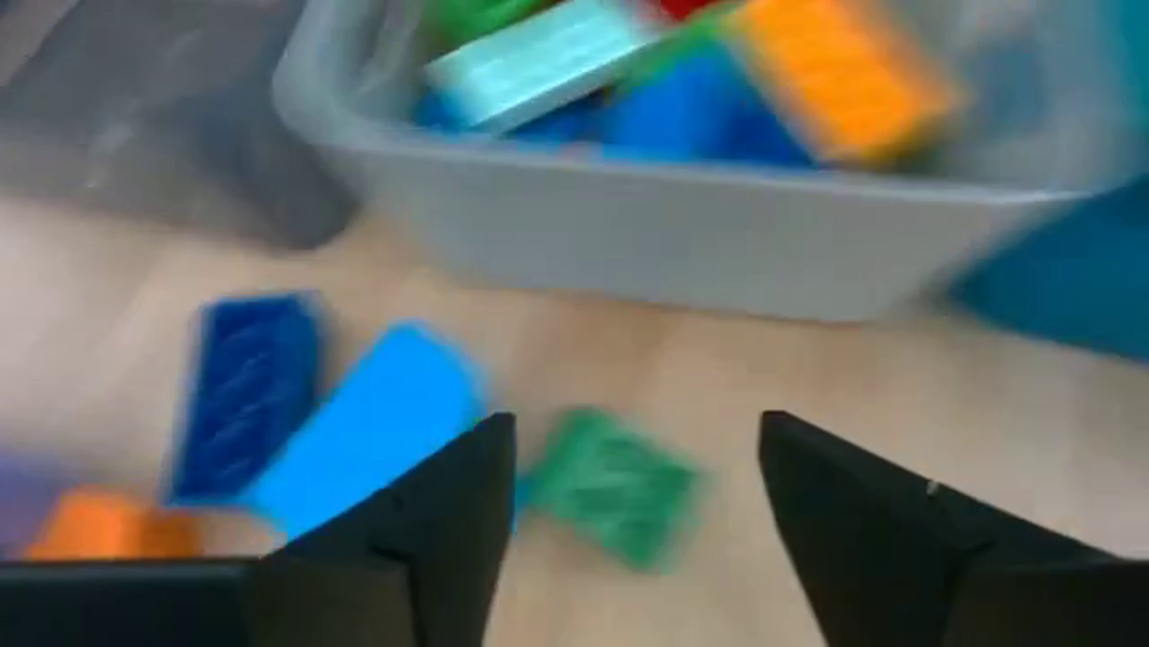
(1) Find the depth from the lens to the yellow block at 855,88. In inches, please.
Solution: 6.9
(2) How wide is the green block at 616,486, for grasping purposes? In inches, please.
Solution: 1.2
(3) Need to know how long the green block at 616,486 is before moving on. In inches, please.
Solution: 1.8
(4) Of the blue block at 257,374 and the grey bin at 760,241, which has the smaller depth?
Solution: grey bin
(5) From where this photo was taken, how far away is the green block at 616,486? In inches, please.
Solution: 6.5
